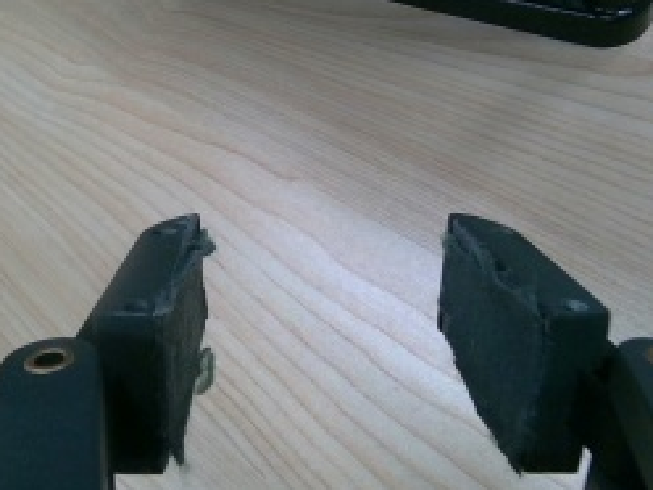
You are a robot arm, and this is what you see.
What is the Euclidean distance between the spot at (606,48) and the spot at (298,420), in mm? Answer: 164 millimetres
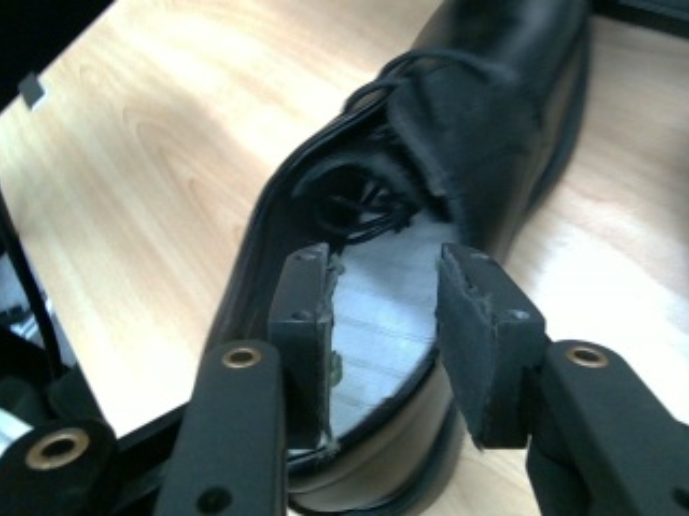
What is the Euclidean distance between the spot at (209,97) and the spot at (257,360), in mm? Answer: 313 millimetres
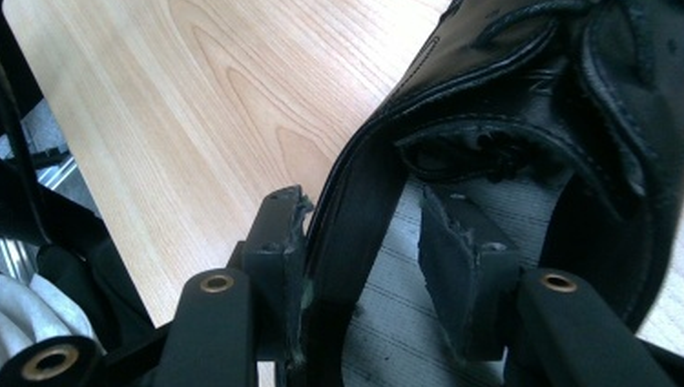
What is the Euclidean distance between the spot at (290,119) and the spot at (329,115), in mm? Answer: 23 millimetres
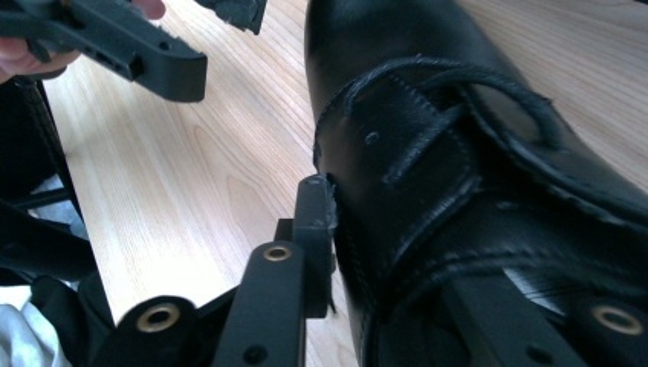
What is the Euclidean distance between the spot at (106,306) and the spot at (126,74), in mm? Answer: 236 millimetres
